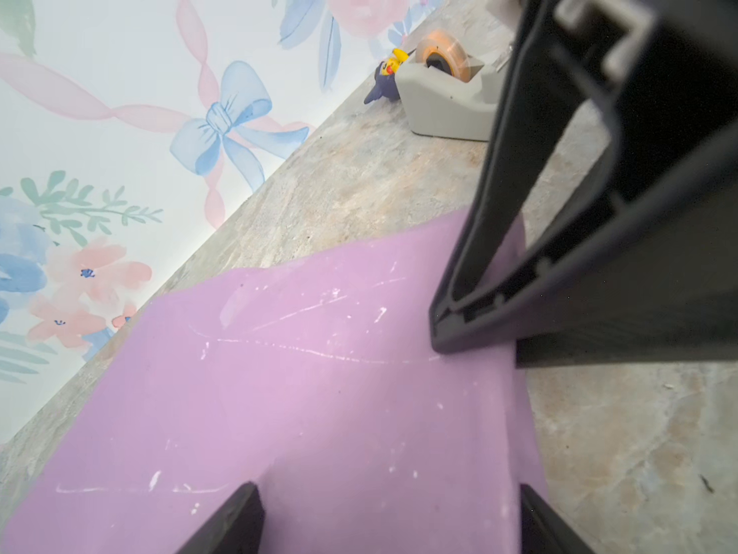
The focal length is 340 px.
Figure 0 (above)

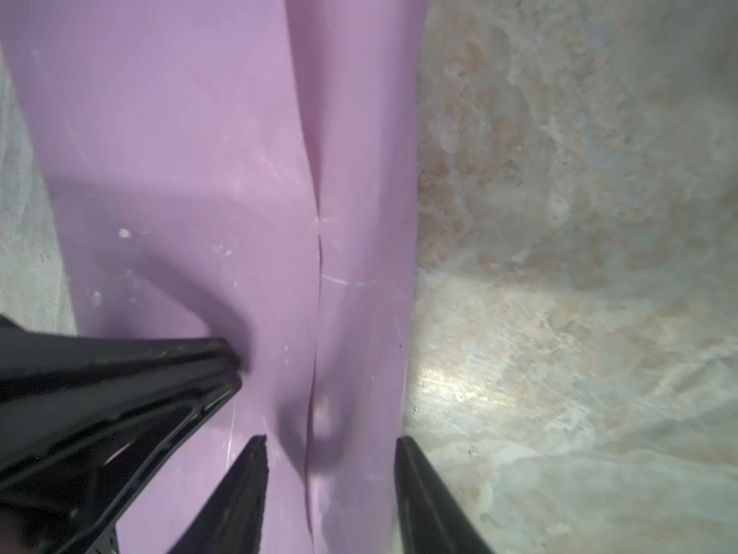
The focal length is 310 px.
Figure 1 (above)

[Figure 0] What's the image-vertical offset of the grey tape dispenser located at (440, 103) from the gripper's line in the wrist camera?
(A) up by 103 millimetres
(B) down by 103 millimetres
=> A
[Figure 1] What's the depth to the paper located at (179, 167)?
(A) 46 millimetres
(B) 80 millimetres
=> B
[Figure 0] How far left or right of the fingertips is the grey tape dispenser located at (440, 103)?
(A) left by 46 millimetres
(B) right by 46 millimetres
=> B
